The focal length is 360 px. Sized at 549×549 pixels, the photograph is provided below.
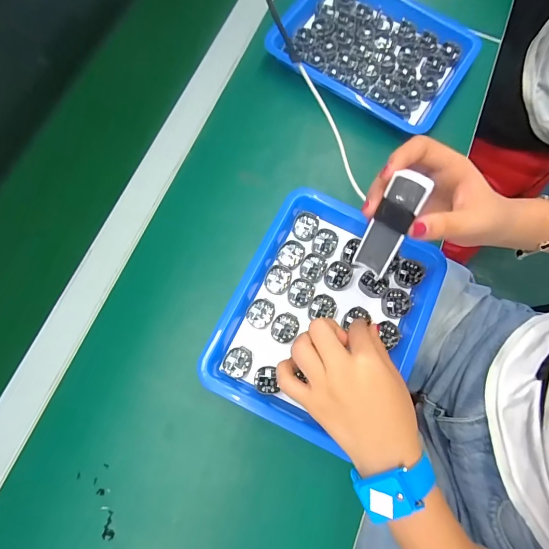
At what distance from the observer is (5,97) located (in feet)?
3.42

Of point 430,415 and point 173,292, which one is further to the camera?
point 430,415

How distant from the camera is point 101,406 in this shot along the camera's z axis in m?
0.33

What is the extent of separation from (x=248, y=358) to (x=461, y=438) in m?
0.24

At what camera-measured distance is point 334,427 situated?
10.52 inches

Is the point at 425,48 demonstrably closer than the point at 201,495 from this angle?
No

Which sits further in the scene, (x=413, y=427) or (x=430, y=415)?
(x=430, y=415)

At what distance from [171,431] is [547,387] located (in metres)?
0.34

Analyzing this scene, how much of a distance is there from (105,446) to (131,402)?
4.1cm

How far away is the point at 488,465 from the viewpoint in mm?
358

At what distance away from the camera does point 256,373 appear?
32.8cm

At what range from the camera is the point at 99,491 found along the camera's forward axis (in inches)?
11.96

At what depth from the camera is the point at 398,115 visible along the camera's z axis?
1.332ft

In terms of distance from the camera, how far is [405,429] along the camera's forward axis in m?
0.25

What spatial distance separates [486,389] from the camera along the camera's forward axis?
363 mm

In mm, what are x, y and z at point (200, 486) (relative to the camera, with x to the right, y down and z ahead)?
(-65, 187, 312)

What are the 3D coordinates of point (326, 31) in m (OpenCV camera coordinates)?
(0.063, -0.295, 0.440)

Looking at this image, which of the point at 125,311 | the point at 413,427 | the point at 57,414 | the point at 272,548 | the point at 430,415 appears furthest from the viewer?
the point at 430,415

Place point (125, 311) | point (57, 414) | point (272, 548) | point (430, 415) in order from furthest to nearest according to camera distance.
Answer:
1. point (430, 415)
2. point (125, 311)
3. point (57, 414)
4. point (272, 548)

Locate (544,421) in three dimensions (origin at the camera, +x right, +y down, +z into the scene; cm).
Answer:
(24.0, 13.1, 31.4)

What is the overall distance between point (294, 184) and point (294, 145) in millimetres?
54

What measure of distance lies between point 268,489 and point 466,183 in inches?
11.80

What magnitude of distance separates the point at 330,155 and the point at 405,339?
8.62 inches
